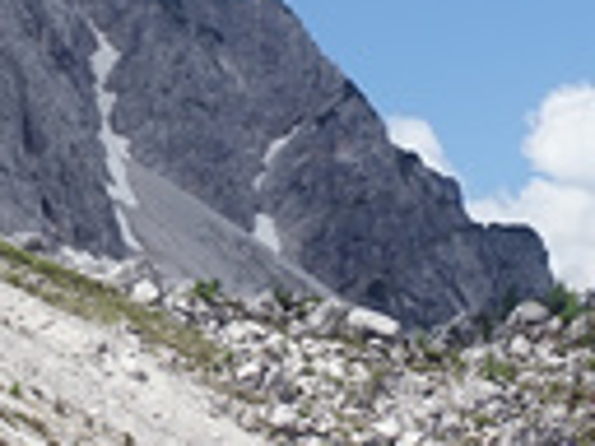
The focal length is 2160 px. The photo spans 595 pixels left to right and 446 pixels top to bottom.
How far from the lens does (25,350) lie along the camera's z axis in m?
69.8

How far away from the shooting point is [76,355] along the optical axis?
7325 cm

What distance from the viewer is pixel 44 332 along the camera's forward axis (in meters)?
75.8

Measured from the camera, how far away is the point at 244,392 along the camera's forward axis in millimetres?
78987

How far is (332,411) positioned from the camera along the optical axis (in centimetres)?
8161

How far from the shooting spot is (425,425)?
3232 inches
